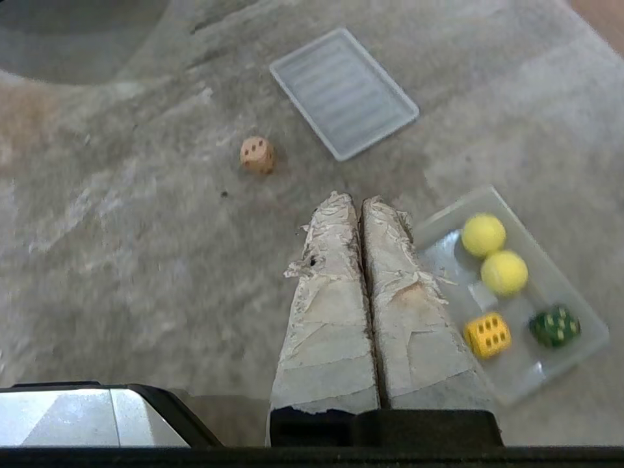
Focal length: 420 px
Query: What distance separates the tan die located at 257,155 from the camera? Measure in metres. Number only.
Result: 0.733
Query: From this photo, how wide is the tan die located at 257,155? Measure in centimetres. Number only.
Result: 5.9
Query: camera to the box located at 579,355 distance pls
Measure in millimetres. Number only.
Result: 589
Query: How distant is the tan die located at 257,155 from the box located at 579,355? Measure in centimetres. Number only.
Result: 58.7
